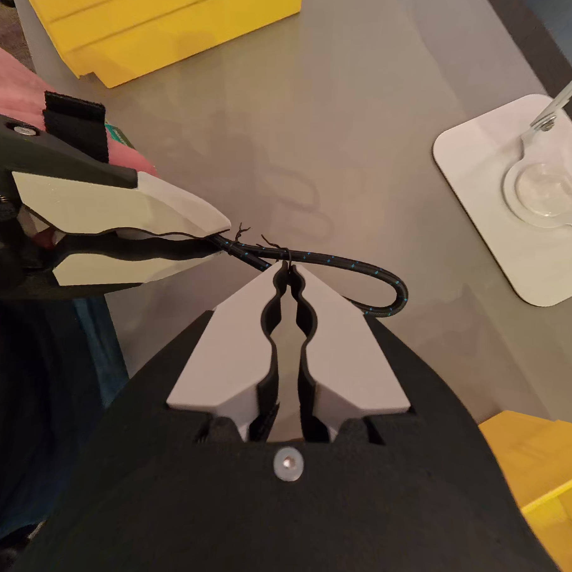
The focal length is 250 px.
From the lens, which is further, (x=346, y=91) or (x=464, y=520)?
(x=346, y=91)

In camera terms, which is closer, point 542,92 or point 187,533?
point 187,533

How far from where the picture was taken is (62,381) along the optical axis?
0.884 ft

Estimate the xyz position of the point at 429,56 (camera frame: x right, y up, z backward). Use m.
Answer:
(0.182, 0.291, -0.326)

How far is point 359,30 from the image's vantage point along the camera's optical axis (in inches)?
13.09

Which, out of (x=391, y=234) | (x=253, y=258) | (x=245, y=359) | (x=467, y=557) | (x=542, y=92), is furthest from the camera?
(x=542, y=92)

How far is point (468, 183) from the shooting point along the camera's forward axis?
0.959ft

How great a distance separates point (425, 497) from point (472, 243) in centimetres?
31.4

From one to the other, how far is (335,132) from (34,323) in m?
0.39

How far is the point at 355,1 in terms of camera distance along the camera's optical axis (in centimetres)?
34.0

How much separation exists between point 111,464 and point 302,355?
0.05 metres

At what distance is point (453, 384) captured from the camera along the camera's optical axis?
0.26 m

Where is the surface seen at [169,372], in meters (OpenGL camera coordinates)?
(-0.033, -0.025, -0.072)

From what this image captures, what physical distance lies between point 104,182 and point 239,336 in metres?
0.09

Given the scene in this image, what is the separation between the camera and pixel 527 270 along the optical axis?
27.4 centimetres

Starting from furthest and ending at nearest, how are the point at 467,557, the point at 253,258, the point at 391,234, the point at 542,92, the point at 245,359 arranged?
1. the point at 542,92
2. the point at 391,234
3. the point at 253,258
4. the point at 245,359
5. the point at 467,557

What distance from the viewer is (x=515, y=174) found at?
0.29m

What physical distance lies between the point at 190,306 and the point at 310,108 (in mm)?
277

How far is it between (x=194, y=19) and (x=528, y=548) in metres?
0.45

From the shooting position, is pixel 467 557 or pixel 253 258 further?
pixel 253 258

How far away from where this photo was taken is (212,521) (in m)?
0.04

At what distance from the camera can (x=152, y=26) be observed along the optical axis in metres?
0.28

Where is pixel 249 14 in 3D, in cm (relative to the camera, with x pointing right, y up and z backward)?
(-4.5, 32.6, -31.1)
